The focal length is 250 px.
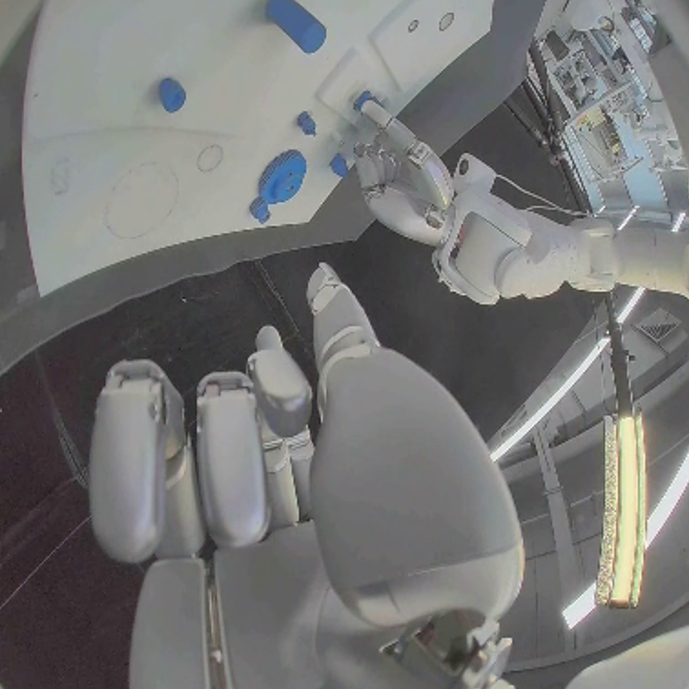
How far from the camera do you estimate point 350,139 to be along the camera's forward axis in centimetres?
29.9

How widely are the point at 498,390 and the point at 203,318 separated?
133.0cm

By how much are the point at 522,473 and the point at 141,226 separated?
315.5 centimetres

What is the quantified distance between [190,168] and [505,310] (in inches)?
48.83

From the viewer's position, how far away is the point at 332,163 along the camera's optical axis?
31.6cm

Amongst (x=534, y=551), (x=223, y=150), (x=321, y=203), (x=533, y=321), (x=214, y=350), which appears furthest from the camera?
(x=534, y=551)

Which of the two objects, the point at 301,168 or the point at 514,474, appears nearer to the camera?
the point at 301,168

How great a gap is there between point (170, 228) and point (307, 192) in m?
0.21

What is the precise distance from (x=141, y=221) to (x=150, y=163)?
4.9 centimetres

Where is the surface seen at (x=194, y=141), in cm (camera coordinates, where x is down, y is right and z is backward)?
(-12.6, -11.1, -14.3)

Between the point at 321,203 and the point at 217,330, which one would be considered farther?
the point at 217,330

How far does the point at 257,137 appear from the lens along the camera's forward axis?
190mm

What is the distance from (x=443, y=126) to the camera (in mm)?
438

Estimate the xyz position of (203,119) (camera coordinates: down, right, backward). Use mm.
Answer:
(-126, -94, -127)

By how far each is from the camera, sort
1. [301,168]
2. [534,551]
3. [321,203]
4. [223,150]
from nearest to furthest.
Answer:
[223,150]
[301,168]
[321,203]
[534,551]

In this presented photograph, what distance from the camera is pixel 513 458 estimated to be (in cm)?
223.2

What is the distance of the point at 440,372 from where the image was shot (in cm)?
107.7

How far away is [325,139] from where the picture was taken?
0.26 metres

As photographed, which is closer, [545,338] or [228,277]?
[228,277]

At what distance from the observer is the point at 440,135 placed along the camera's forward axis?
47.4cm

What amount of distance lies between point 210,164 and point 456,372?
113.4cm

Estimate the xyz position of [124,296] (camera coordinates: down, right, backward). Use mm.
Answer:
(-47, -234, -199)

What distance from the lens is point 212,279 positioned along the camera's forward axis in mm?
799
